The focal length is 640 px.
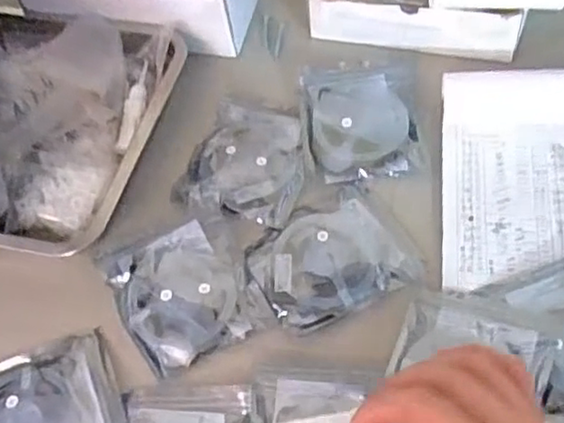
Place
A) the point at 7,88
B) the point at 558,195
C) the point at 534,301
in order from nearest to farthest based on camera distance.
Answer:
the point at 534,301, the point at 558,195, the point at 7,88

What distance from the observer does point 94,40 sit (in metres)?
0.725

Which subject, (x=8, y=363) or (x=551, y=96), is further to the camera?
(x=551, y=96)

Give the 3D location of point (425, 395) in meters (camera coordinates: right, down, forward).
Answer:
(0.069, 0.088, 0.298)

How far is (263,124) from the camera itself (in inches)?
27.22

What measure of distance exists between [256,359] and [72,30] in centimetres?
42.2

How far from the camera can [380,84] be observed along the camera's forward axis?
0.696m

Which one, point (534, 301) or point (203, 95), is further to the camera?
point (203, 95)

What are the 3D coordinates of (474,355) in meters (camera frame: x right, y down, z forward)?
(0.100, 0.075, 0.324)

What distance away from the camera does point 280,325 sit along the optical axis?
1.862ft

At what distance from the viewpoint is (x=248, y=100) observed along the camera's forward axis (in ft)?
2.413

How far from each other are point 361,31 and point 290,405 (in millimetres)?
408

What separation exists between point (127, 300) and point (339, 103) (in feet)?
0.976

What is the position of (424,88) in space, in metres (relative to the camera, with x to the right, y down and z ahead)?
(0.153, -0.132, 0.688)

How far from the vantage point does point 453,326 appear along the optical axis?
1.788 feet

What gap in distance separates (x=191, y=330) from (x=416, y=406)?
1.018ft

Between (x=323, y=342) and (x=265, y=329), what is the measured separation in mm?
53

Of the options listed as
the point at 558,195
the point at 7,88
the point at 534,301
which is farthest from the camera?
the point at 7,88

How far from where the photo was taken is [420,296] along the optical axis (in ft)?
1.864

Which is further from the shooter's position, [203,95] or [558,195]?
[203,95]

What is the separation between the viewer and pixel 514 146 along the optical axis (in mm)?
636

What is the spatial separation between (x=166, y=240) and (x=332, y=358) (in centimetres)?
19.8

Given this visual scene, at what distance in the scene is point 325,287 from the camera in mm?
576
